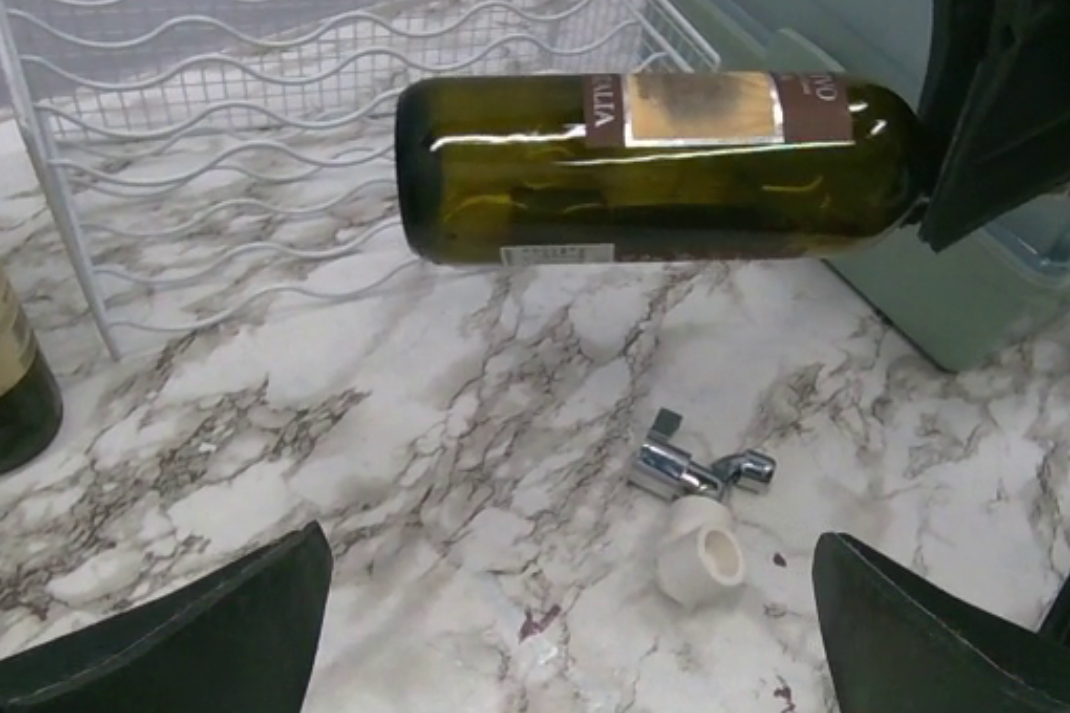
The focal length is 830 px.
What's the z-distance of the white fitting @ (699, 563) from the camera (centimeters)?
Depth: 39.7 cm.
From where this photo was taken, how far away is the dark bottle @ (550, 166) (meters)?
The dark bottle @ (550, 166) sits about 0.306 m away.
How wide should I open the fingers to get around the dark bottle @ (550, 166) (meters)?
Roughly 0.069 m.
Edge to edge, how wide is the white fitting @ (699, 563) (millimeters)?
About 41 mm across.
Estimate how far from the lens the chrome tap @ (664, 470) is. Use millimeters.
I'd say 465 mm.
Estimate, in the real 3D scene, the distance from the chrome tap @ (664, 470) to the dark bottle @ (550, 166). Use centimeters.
About 20.5 cm, straight-line.
